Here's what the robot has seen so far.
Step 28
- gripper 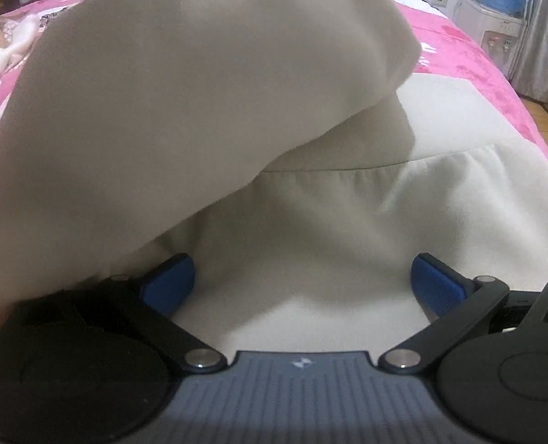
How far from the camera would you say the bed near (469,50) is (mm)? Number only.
320

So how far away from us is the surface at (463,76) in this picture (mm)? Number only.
273

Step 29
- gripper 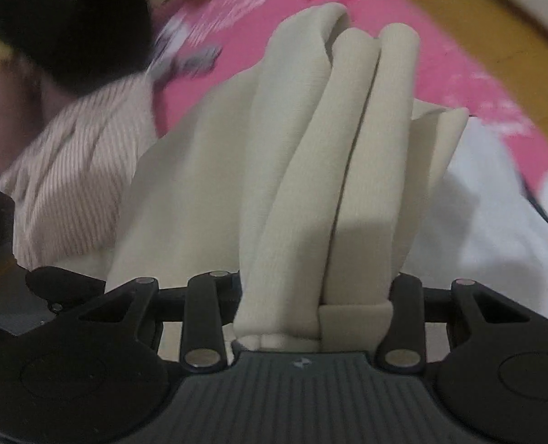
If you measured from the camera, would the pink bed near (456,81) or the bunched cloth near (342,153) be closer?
bunched cloth

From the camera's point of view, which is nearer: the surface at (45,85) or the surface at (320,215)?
surface at (320,215)

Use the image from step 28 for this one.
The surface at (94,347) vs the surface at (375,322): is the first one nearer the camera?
yes

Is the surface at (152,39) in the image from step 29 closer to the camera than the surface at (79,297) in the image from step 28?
no

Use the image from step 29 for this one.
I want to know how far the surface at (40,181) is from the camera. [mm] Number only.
530

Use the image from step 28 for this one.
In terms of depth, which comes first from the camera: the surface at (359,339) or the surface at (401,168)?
surface at (359,339)

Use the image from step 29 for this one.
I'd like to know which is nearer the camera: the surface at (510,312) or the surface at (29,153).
surface at (510,312)

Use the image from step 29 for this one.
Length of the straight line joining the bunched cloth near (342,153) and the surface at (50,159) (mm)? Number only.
645

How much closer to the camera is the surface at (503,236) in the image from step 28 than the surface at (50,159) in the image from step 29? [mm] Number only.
407

